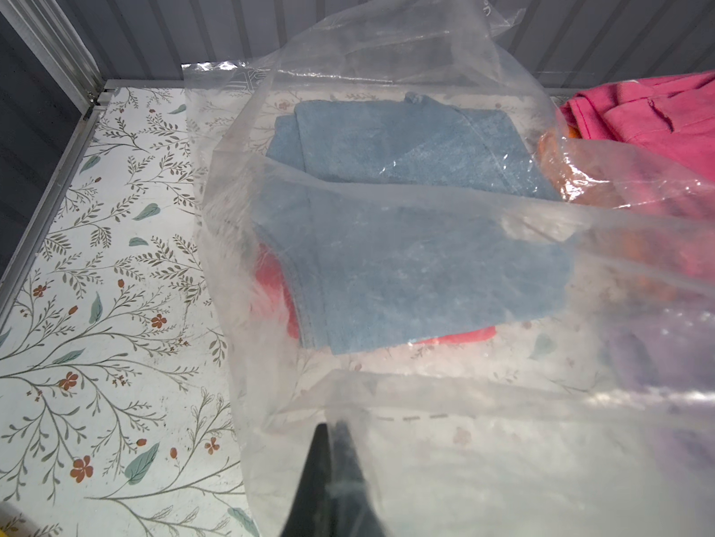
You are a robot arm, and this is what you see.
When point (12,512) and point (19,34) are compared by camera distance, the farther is point (19,34).
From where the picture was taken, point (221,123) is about 0.403 m away.
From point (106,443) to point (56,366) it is 0.091 m.
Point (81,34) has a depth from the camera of 0.397 m.
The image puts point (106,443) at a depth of 0.243 m.
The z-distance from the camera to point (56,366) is 0.262 m.
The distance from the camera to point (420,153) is 0.273 m.
